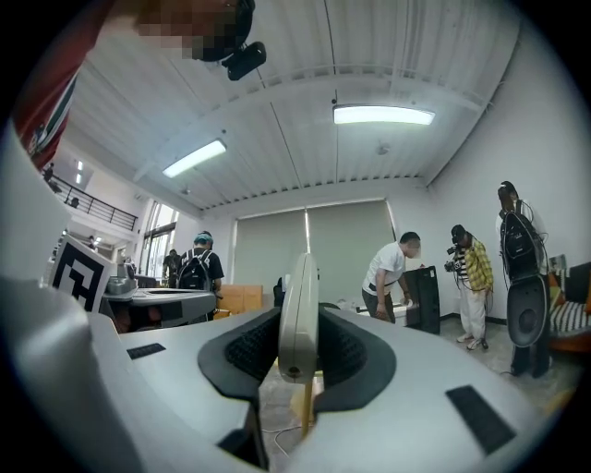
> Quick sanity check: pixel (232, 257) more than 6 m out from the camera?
No.
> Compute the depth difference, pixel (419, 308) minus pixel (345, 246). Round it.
About -1.3 m.
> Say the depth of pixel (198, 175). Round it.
About 2.5 m.
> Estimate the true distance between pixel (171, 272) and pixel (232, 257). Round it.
About 1.7 m.
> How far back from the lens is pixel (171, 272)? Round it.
About 2.8 m.
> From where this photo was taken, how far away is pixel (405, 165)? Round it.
About 2.4 m.
